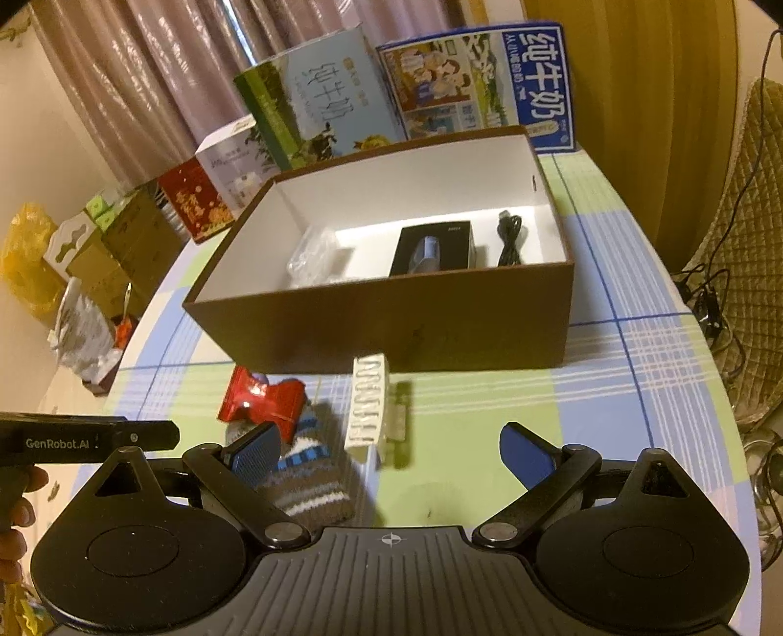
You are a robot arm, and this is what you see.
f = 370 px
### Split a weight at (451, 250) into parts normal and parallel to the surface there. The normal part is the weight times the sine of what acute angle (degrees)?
87°

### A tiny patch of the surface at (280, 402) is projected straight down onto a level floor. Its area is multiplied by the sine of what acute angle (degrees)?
42°

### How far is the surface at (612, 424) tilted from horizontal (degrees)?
0°

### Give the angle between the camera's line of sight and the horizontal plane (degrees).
46°

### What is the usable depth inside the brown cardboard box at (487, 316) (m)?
0.116 m

